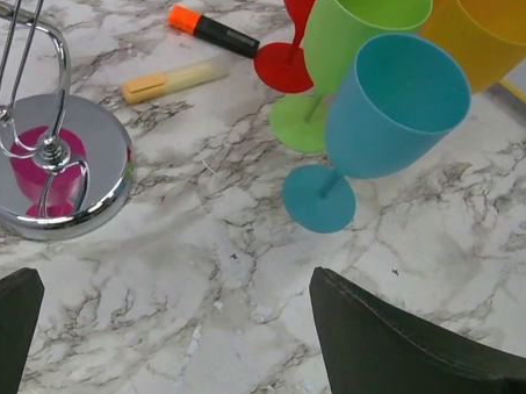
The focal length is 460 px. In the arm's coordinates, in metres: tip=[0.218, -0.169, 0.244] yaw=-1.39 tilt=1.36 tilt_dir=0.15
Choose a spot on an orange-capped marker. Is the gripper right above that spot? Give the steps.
Orange-capped marker: at (186, 20)
Where the gripper would land: (144, 382)
Gap right in the image ≈ 0.023 m
Gap up in the image ≈ 0.381 m
Image right, in the arm's axes = (cos(yaw), sin(yaw)) = (cos(-1.39), sin(-1.39)) = (0.180, -0.984)
Image up, in the arm's axes = (-sin(yaw), cos(yaw)) = (0.984, 0.180)
Move = gap right × image right + gap up × image up = 0.023 × (0.180, -0.984) + 0.381 × (0.984, 0.180) = (0.379, 0.046) m
New position = tip + move = (0.218, -0.169) + (0.379, 0.046) = (0.597, -0.123) m
Distance to move = √(0.379² + 0.046²) = 0.382 m
Lined up (within 0.02 m)? 0.382 ≥ 0.02, so no
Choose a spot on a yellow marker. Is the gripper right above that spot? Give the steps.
Yellow marker: at (144, 87)
Where the gripper would land: (144, 382)
Gap right in the image ≈ -0.018 m
Gap up in the image ≈ 0.276 m
Image right, in the arm's axes = (cos(yaw), sin(yaw)) = (cos(-1.39), sin(-1.39)) = (0.180, -0.984)
Image up, in the arm's axes = (-sin(yaw), cos(yaw)) = (0.984, 0.180)
Move = gap right × image right + gap up × image up = -0.018 × (0.180, -0.984) + 0.276 × (0.984, 0.180) = (0.268, 0.067) m
New position = tip + move = (0.218, -0.169) + (0.268, 0.067) = (0.486, -0.102) m
Distance to move = √(0.268² + 0.067²) = 0.276 m
Lined up (within 0.02 m)? 0.276 ≥ 0.02, so no
